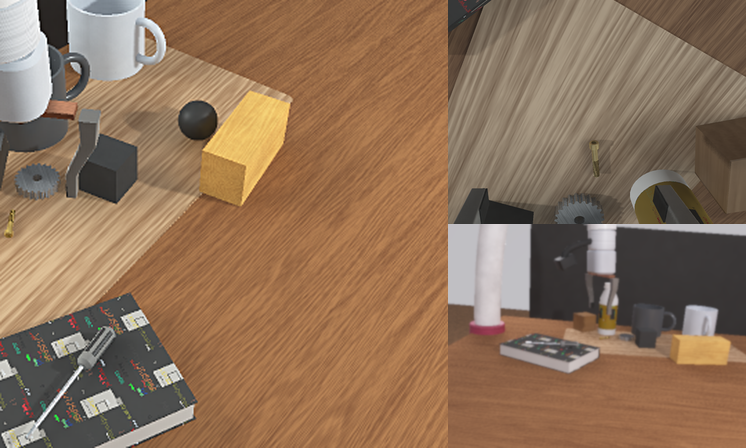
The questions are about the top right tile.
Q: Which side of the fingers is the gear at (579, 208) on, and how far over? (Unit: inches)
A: right: 0.5 inches
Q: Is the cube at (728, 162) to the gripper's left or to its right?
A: right
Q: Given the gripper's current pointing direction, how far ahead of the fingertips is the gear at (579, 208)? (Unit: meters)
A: 0.076 meters
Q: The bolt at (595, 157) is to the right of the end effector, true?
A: yes
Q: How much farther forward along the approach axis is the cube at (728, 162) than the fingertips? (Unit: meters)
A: 0.037 meters
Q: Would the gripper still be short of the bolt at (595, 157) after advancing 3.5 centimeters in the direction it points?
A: yes
